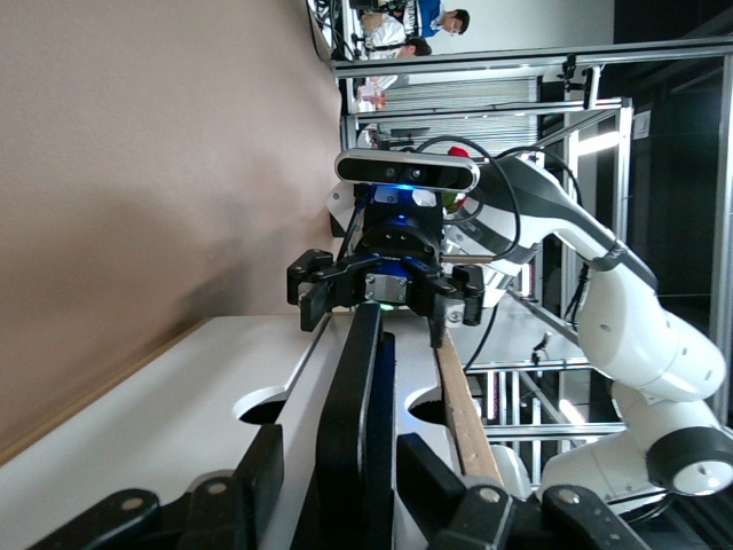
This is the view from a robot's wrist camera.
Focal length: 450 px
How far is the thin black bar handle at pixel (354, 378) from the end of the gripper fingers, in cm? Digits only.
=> 2.8
